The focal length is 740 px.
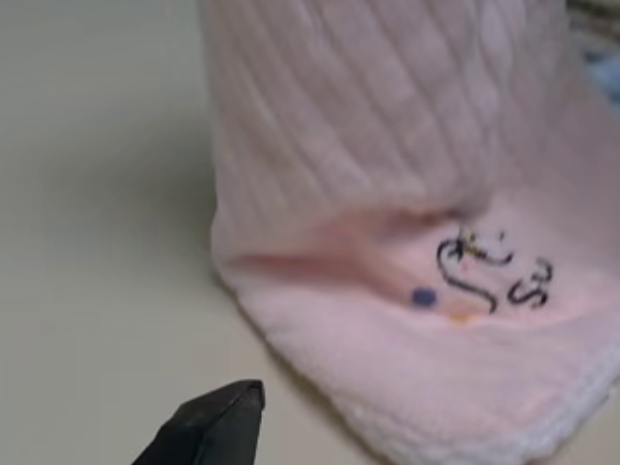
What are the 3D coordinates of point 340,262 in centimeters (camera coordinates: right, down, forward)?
(1.1, 1.1, 25.7)

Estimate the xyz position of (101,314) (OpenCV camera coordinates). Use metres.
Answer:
(-0.071, 0.029, 0.261)

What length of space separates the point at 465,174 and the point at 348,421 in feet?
0.302

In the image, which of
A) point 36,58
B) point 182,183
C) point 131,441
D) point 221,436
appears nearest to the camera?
point 221,436

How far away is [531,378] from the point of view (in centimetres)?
21.8

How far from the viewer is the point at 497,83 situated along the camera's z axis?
24.7 cm

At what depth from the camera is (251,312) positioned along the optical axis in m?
0.256

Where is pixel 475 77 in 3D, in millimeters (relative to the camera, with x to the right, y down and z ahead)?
(52, -49, 234)

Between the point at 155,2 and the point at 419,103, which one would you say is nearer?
the point at 419,103

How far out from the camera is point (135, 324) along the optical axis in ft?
0.844

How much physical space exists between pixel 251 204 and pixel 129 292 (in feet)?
0.199

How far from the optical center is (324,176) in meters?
0.233

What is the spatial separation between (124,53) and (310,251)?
1.010 feet

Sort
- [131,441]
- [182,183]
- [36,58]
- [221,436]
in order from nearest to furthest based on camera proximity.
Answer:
[221,436] → [131,441] → [182,183] → [36,58]

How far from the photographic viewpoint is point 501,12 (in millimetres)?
236

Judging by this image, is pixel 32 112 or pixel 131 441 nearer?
pixel 131 441

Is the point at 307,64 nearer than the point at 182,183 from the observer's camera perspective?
Yes

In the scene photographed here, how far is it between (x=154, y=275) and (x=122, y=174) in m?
0.089

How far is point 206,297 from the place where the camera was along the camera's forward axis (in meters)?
0.272

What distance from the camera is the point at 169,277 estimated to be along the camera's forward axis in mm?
283

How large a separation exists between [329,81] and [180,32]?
0.363 m

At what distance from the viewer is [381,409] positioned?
0.688 feet

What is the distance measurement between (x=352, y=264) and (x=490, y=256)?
5.2 centimetres
